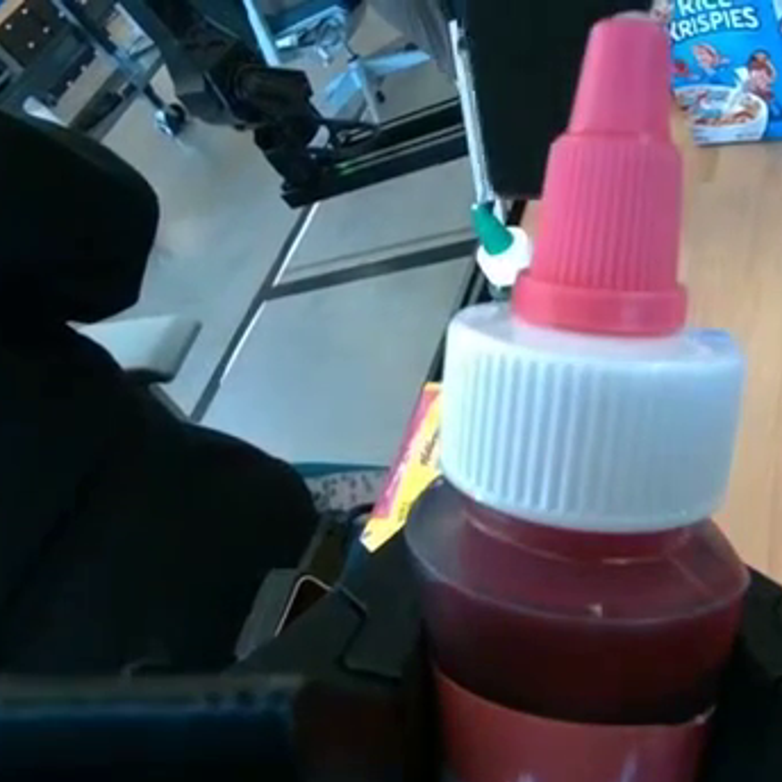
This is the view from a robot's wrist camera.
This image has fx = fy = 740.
If the image is covered over from the top downward, is the bottle seen at 583,576 hidden before the white cap seen at 589,433?
Answer:
No
Would a gripper entering from the right border of the photo reach the white cap seen at 589,433 sooner than one entering from the left border?
Answer:
Yes
Would it be wrong to say the bottle seen at 583,576 is in the right half of the picture?
Answer:
No
A hand reaching in from which edge of the photo is more likely to knock the white cap seen at 589,433, right or left?
Answer:
Right
